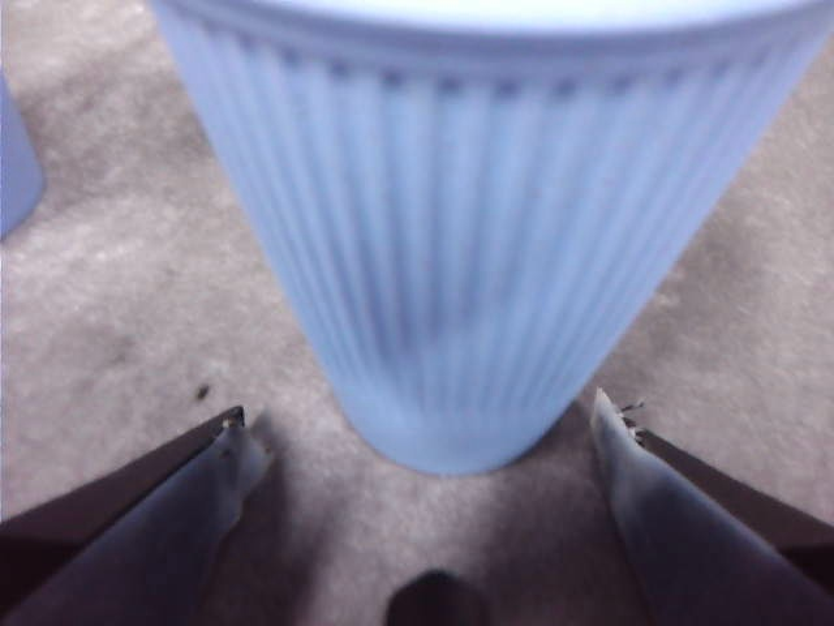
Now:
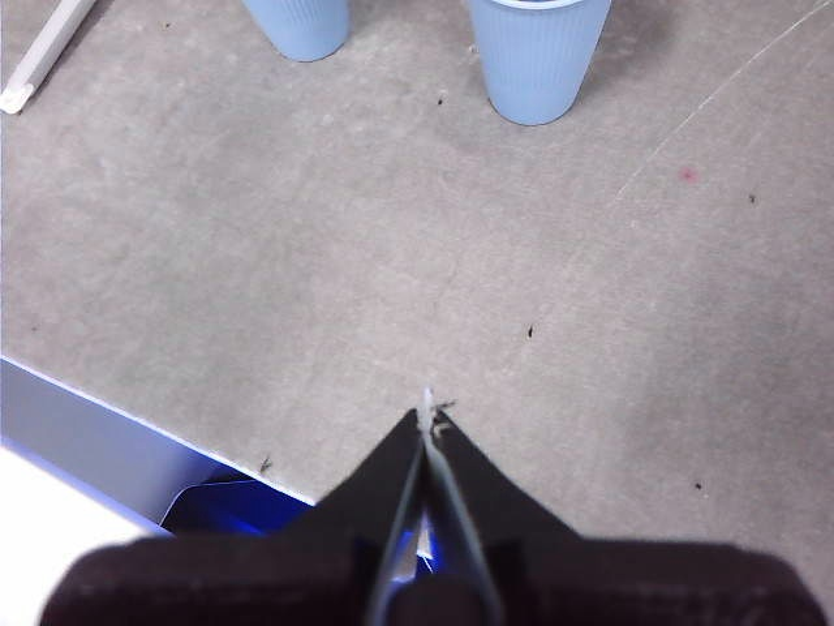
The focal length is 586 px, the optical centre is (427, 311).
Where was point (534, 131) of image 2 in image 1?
[457, 495]
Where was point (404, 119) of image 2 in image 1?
[87, 438]
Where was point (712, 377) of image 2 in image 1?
out of view
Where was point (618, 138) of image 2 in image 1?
hidden
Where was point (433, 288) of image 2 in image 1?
out of view
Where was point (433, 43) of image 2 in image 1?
[219, 251]
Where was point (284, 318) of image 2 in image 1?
out of view
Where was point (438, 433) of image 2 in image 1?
on the gripper
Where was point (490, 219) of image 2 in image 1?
out of view
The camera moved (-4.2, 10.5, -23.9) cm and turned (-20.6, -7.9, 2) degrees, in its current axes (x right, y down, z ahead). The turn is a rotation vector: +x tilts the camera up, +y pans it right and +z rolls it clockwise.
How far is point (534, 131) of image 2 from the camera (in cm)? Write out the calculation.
Same point in image 1: (457, 495)
Lens distortion: small
Corrected for the turn = (457, 495) rotated by (20.6, 7.9, -2) degrees = (539, 277)
Shift in y = 277 - 131 = 146 px
Pixels from centre = 277 - 311 = -34 px
Depth = (focal length * move down - pixels from centre * move ahead) / shift = (586 * 10.5 - (-34) * (-23.9)) / 146 = (6153 - 812.6) / 146 = 5340.4 / 146 = 36.6 cm
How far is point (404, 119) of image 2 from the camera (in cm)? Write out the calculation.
Same point in image 1: (87, 438)
Lens distortion: small
Corrected for the turn = (87, 438) rotated by (20.6, 7.9, -2) degrees = (193, 233)
Shift in x = 193 - 404 = -211 px
Pixels from centre = 193 - 427 = -234 px
Depth = (focal length * move right - pixels from centre * move ahead) / shift = (586 * (-4.2) - (-234) * (-23.9)) / (-211) = (-2461.2 - 5592.6) / (-211) = -8053.8 / (-211) = 38.2 cm
